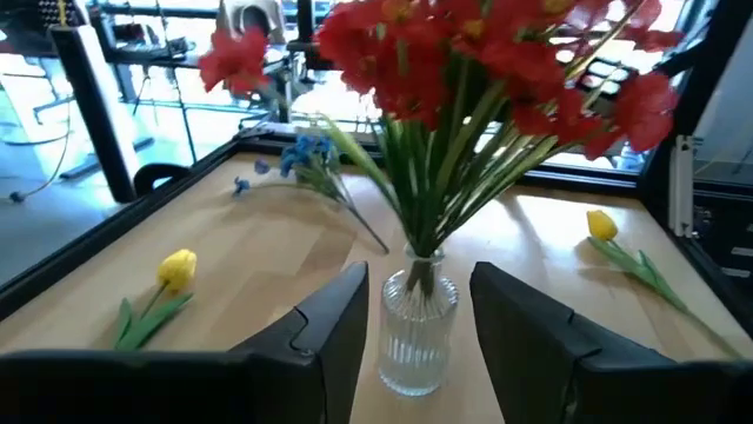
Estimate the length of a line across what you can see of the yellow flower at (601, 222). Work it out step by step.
Physical size ~ 4.3 cm
Edge pixels: (600, 209), (604, 240)
Size in pixels = sqrt((604 - 600)**2 + (240 - 209)**2) = 31 px
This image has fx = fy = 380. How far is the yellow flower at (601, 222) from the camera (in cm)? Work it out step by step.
Depth = focal length * physical size / size in pixels = 380 * 4.3 / 31 = 52.7 cm
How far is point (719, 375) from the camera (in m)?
0.035
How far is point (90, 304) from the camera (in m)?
0.373
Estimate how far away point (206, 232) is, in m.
0.486
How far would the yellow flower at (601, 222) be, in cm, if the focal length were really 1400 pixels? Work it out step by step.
Depth = focal length * physical size / size in pixels = 1400 * 4.3 / 31 = 194.2 cm
